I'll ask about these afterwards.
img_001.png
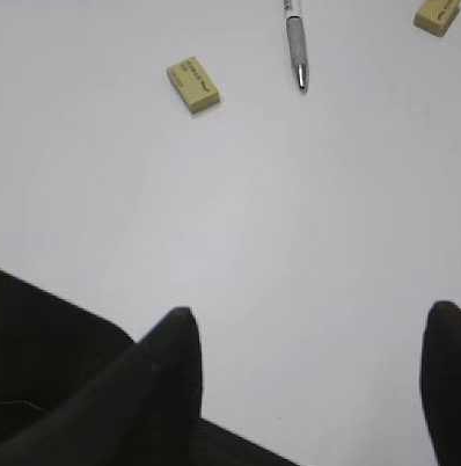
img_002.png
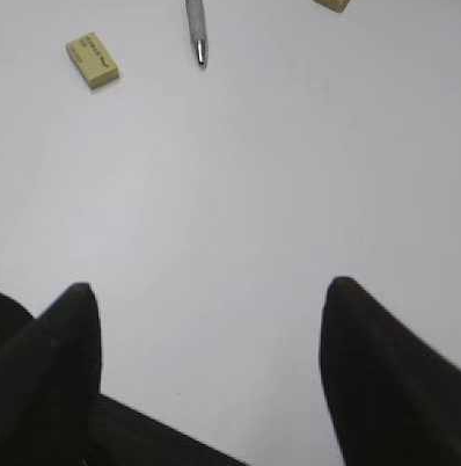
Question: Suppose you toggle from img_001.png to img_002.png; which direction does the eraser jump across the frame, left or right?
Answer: left

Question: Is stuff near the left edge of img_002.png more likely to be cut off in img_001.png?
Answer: no

